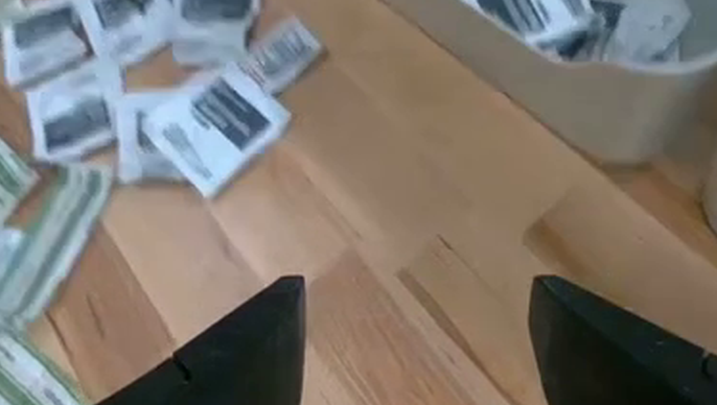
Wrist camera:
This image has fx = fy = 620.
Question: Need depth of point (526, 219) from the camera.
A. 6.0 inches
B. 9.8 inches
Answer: B

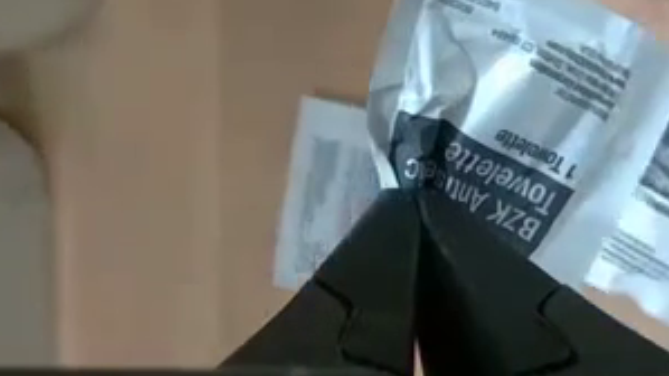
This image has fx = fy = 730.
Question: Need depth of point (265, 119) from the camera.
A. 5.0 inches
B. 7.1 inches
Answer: B

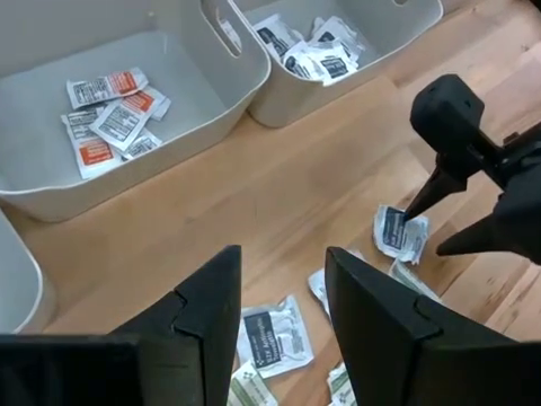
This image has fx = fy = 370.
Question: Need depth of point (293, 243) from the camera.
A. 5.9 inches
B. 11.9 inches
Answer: B

